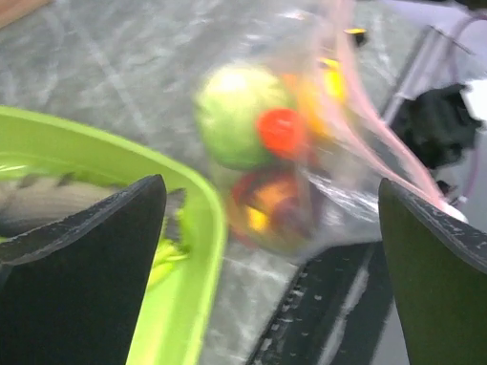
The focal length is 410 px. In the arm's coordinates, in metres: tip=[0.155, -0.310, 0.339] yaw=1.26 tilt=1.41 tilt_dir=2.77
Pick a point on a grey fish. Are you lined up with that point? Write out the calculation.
Grey fish: pixel (11, 206)
Spot straight below the gripper: (175, 300)
Offset right in the image ≈ -0.156 m
Offset up in the image ≈ 0.064 m
Image right, in the arm's axes = (cos(yaw), sin(yaw)) = (cos(1.26), sin(1.26)) = (0.306, 0.952)
Image up, in the arm's axes = (-sin(yaw), cos(yaw)) = (-0.952, 0.306)
Move = offset right × image right + offset up × image up = -0.156 × (0.306, 0.952) + 0.064 × (-0.952, 0.306) = (-0.109, -0.129) m
Target = tip + move = (0.155, -0.310) + (-0.109, -0.129) = (0.046, -0.439) m
Length of the move = √((-0.109)² + (-0.129)²) = 0.169 m
Lined up (within 0.02 m)? 0.169 ≥ 0.02, so no
